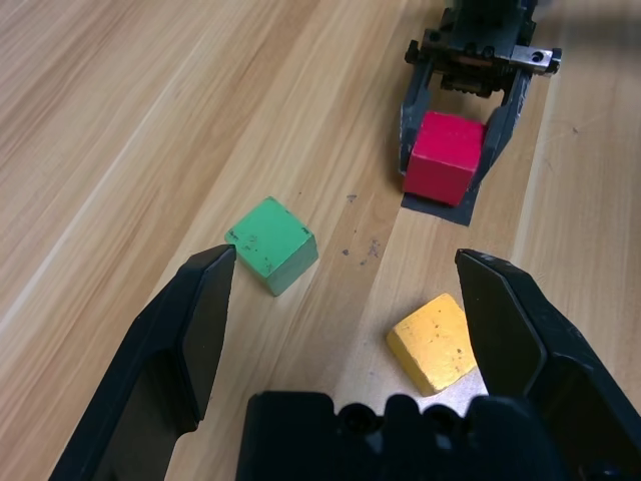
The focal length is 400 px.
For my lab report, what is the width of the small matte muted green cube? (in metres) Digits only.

0.053

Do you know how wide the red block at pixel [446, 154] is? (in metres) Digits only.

0.040

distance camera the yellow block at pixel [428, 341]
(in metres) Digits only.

0.207

